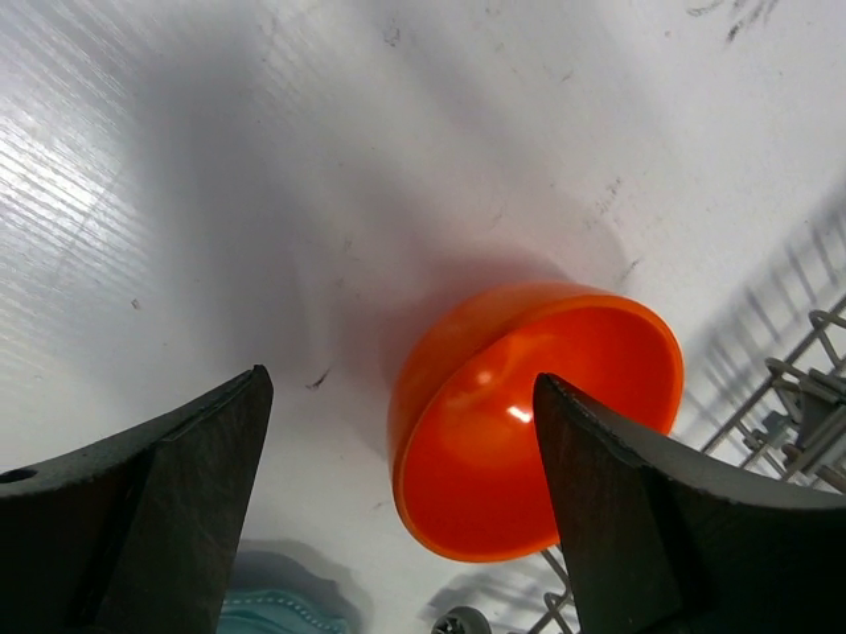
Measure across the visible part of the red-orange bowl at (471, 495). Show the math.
Actual span ≈ 10.1 cm
Edge pixels: (404, 522), (631, 301)
Span in pixels = √((631 − 404)² + (522 − 301)²) = 317 px
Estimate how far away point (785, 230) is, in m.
0.256
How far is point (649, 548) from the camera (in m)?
0.074
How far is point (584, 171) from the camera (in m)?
0.200
